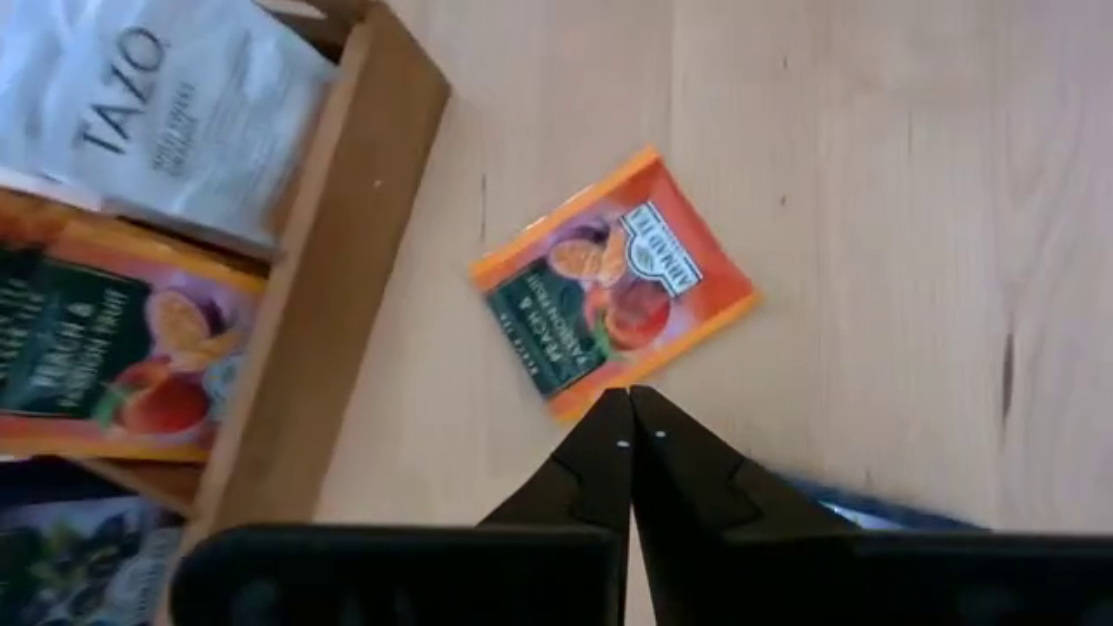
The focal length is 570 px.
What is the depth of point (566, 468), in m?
0.07
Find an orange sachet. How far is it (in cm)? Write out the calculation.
Pixel: (613, 286)
Endpoints: (516, 350), (704, 225)
Apparent size = √((704 - 516)² + (350 - 225)²) = 226 px
True size ≈ 7.4 cm
Depth = focal length × true size / apparent size = 570 × 7.4 / 226 = 18.7 cm
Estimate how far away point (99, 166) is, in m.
0.14
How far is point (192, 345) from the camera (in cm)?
16.9
